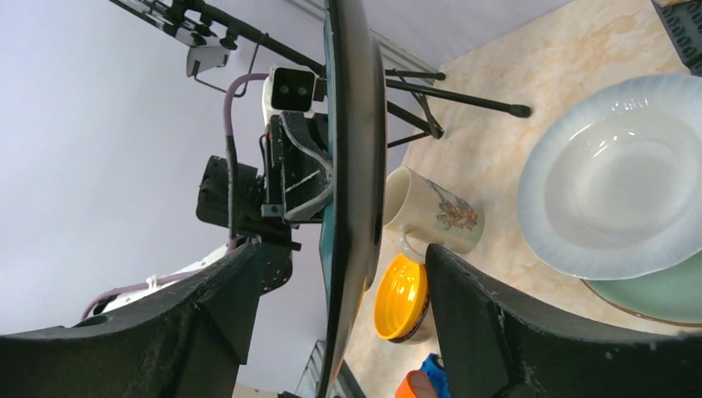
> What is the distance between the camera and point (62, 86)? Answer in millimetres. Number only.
690
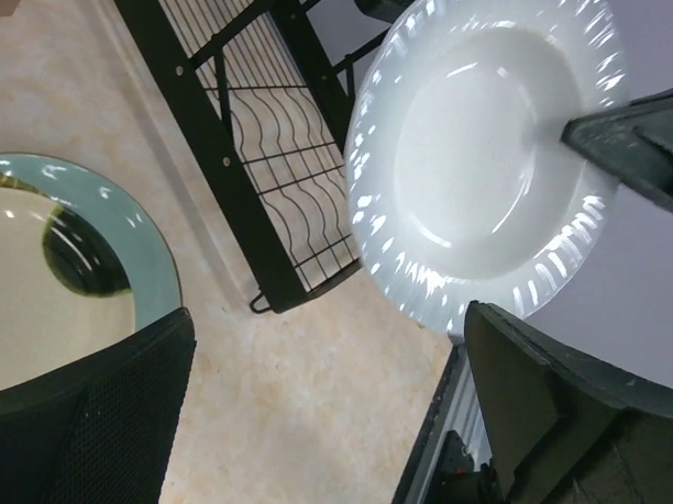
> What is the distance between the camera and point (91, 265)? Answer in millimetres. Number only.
343
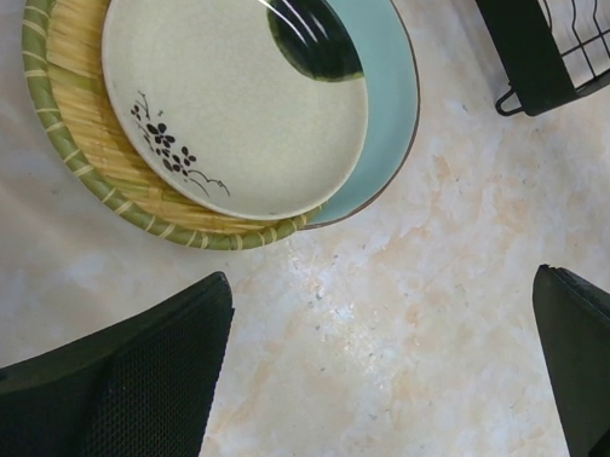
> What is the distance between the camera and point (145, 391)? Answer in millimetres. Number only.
101
